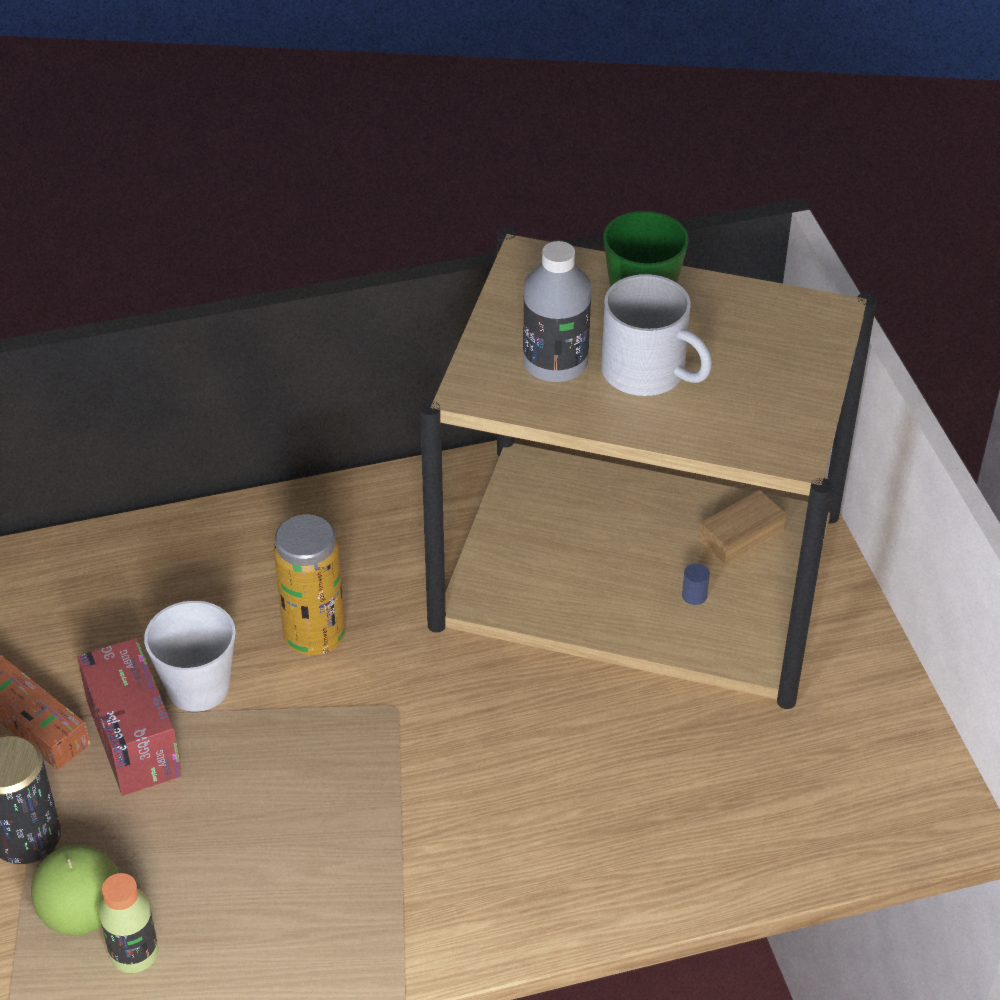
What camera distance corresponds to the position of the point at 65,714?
2.065 m

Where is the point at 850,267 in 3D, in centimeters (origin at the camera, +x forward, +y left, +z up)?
(394.3, -66.0, 43.8)

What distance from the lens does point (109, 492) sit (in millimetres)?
2294

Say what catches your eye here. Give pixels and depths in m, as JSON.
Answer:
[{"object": "cylinder", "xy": [695, 584], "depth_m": 2.173}, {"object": "block", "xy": [742, 526], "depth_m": 2.236}]

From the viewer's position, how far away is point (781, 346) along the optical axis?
2.030 m

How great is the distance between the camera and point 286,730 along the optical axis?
6.887 ft

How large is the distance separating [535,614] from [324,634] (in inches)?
8.74

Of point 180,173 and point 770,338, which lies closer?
point 770,338

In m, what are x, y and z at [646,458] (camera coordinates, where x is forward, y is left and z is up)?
(1.938, -0.136, 0.038)

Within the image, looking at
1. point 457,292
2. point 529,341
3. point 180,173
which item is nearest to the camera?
point 529,341

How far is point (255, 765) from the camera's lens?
81.46 inches

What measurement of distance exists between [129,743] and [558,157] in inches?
95.00

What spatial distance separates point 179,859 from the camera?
1993 mm

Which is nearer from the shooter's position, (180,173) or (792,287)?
(792,287)

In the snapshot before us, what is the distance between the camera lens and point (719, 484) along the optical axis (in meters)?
2.318

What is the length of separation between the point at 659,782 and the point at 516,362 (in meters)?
0.436

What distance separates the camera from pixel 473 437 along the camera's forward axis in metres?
2.388

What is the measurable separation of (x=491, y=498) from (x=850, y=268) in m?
1.822
